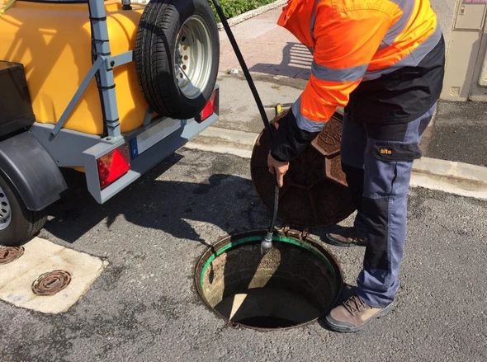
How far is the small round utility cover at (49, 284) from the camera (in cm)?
296.5
